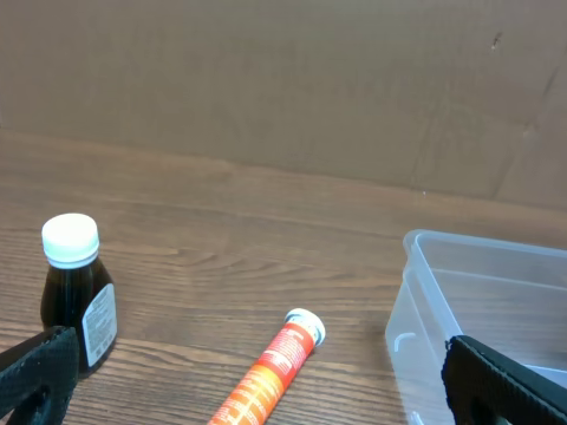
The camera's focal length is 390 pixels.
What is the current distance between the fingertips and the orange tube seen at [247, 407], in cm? 15 cm
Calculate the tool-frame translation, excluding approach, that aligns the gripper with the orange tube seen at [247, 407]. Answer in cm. 1 cm to the left and 13 cm down
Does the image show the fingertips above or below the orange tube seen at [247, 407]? above
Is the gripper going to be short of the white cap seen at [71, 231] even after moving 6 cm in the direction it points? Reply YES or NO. YES
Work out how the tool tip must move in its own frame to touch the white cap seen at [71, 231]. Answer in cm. 11 cm to the left, 3 cm down and 12 cm forward
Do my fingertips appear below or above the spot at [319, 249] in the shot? below
